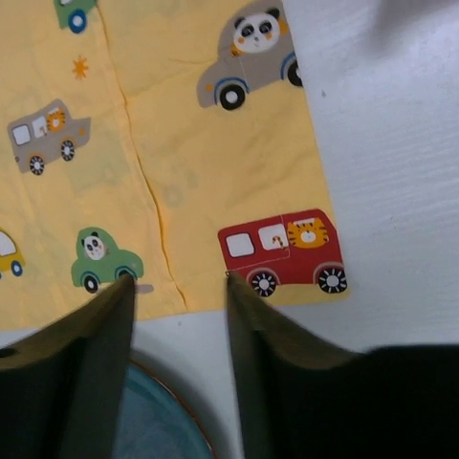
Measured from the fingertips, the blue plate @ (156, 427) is 24.0 centimetres away.
